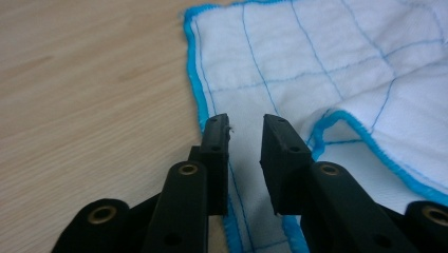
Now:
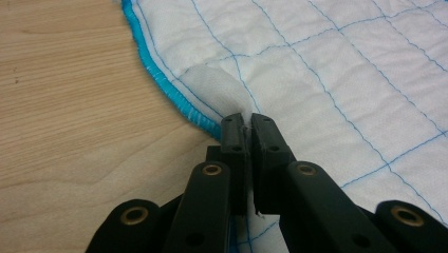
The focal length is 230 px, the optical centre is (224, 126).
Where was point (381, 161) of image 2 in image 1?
hidden
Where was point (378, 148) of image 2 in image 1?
hidden
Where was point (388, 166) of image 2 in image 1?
hidden
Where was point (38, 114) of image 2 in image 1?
out of view
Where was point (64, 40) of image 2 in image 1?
[18, 142]
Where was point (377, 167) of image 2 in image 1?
hidden
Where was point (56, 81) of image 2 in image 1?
[12, 193]
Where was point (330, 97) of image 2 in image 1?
hidden
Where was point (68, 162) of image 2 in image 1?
out of view
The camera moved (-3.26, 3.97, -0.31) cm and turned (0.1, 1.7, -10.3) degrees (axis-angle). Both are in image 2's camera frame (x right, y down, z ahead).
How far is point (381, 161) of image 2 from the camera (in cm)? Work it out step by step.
In image 1: hidden, so can't triangulate
Depth by eye ≈ 11.8 cm
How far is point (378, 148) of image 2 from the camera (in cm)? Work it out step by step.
In image 1: hidden, so can't triangulate
Depth by eye ≈ 12.2 cm
